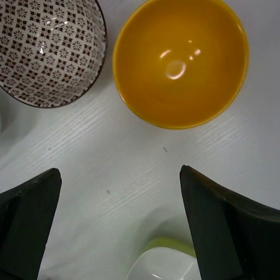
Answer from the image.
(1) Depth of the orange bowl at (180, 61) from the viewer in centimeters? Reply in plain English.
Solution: The orange bowl at (180, 61) sits about 23.0 centimetres away.
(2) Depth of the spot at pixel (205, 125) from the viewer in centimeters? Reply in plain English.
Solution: The spot at pixel (205, 125) sits about 26.3 centimetres away.
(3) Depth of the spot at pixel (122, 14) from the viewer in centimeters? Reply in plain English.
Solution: The spot at pixel (122, 14) sits about 23.8 centimetres away.
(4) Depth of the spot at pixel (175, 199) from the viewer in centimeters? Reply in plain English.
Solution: The spot at pixel (175, 199) sits about 28.9 centimetres away.
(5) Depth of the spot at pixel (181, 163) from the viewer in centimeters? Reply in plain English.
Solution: The spot at pixel (181, 163) sits about 27.6 centimetres away.
